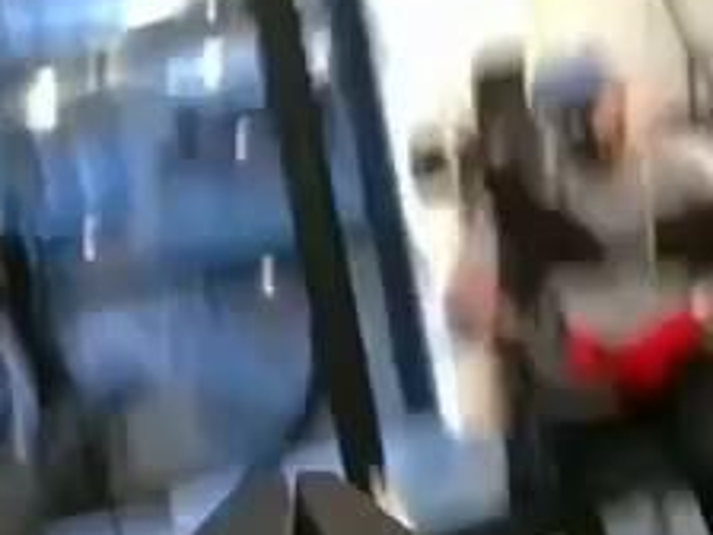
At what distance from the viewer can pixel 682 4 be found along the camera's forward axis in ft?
10.733

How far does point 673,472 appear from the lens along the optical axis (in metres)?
2.191

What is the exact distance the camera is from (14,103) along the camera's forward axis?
2776mm

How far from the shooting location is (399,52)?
3.116 meters

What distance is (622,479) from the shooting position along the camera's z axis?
220.7 centimetres

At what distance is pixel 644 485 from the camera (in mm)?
2199

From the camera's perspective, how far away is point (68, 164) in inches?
110.79

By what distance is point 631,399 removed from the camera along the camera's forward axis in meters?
2.214

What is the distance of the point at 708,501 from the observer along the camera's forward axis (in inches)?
83.61
